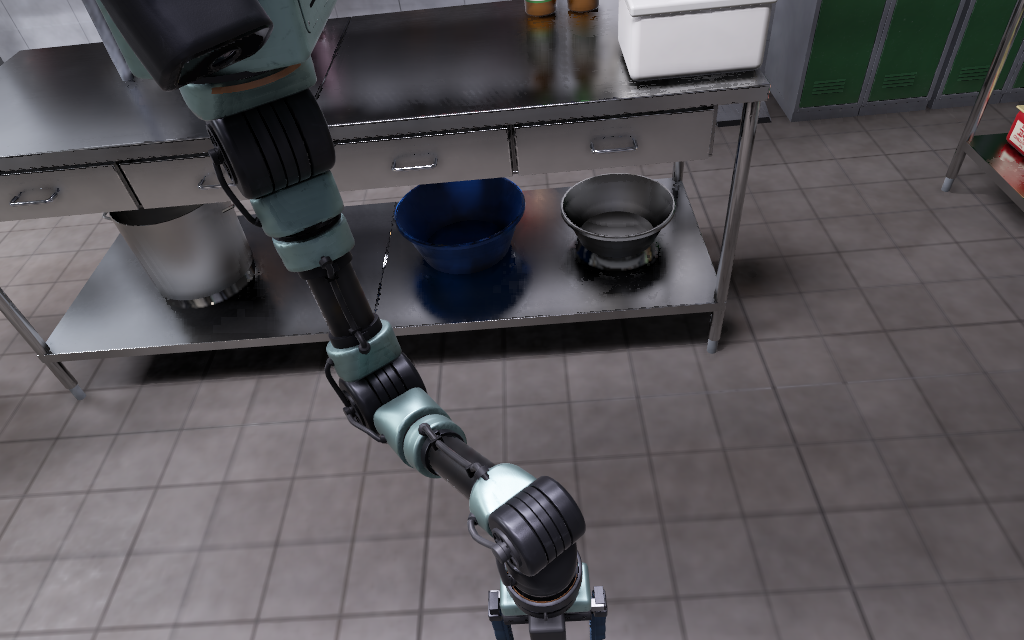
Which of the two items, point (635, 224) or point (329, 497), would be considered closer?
point (329, 497)

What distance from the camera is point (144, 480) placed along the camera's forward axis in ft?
6.388

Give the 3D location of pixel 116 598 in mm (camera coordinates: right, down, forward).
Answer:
(-994, 700, 1692)

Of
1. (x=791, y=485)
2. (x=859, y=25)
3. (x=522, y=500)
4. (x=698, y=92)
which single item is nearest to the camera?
(x=522, y=500)

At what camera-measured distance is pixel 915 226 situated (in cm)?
245.1

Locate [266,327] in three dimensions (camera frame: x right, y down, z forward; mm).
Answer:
(-747, 23, 2047)

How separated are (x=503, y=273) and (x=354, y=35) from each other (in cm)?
81.5

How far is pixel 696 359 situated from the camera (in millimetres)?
2087

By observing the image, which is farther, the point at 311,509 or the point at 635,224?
the point at 635,224

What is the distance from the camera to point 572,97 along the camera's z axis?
152.0 cm

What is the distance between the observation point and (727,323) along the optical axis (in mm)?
2186

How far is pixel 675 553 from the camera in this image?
164.2 cm

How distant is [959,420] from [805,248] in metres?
0.803

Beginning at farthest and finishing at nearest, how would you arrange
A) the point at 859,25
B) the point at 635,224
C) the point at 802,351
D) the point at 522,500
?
1. the point at 859,25
2. the point at 635,224
3. the point at 802,351
4. the point at 522,500

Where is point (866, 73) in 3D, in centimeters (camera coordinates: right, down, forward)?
(152.7, -106.2, 289.8)

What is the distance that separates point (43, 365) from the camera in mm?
2342

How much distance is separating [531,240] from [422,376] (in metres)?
0.574

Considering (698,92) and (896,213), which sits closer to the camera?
(698,92)

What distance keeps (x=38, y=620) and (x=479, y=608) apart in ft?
3.615

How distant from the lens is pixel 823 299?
87.57 inches

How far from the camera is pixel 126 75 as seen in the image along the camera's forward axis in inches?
71.66

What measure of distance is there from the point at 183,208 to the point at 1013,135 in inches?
113.73

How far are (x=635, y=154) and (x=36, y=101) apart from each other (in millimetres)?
1579
